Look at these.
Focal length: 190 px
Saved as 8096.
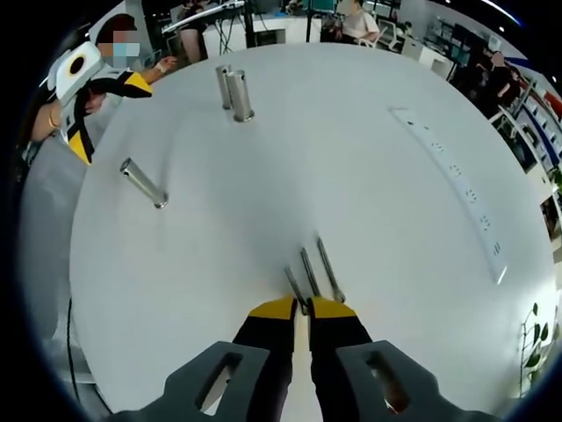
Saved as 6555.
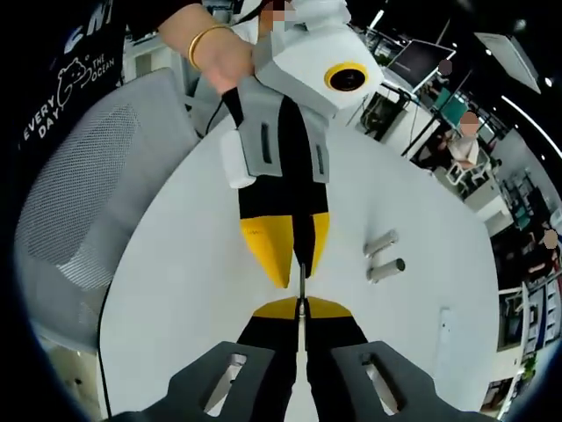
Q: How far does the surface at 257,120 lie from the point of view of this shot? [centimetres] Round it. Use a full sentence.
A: The depth of the surface at 257,120 is 9 cm.
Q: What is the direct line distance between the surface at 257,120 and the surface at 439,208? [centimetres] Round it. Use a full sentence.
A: The distance of the surface at 257,120 from the surface at 439,208 is about 57 cm.
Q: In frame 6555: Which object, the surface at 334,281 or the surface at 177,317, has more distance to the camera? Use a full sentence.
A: When the surface at 334,281 and the surface at 177,317 are compared by camera distance, the farther is the surface at 334,281.
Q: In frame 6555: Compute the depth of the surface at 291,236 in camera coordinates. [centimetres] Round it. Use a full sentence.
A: The distance from the camera to the surface at 291,236 comes out to 11 cm.
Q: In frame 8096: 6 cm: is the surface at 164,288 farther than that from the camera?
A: yes
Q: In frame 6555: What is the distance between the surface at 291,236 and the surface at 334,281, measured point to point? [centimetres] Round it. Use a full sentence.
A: The surface at 291,236 and the surface at 334,281 are 17 cm apart.
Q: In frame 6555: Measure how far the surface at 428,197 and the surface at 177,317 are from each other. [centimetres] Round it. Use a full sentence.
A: Measured in 3D, the distance from the surface at 428,197 to the surface at 177,317 is 61 cm.
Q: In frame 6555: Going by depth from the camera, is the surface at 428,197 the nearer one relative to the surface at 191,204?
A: no
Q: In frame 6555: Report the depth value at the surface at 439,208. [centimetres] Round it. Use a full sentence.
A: The range from the camera to the surface at 439,208 is 43 cm.
